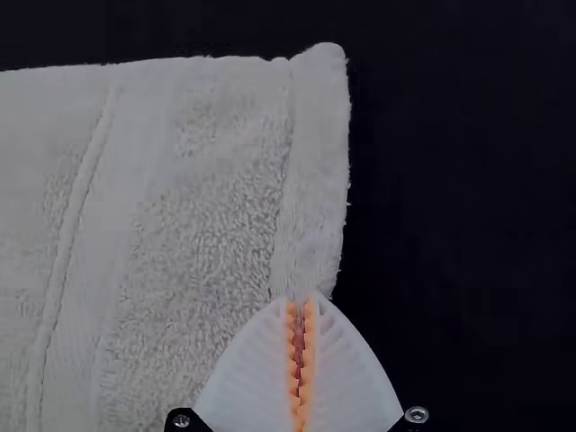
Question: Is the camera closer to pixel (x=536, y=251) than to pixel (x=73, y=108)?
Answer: yep

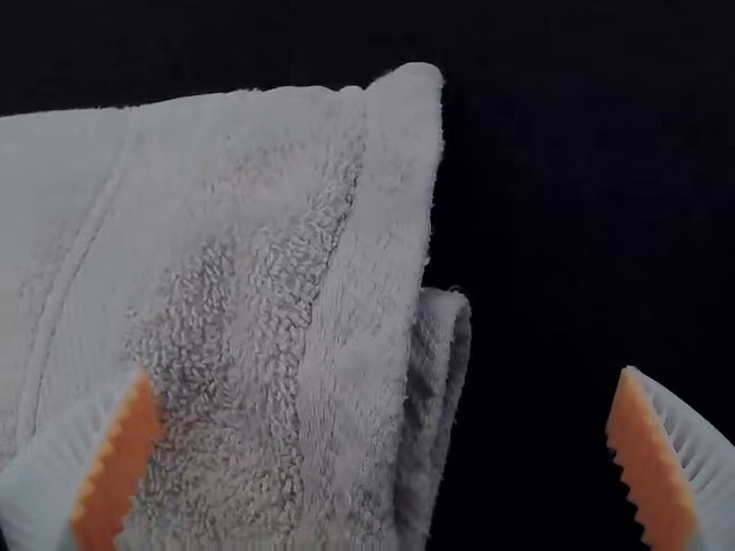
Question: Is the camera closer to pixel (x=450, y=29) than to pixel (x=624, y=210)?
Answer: nope

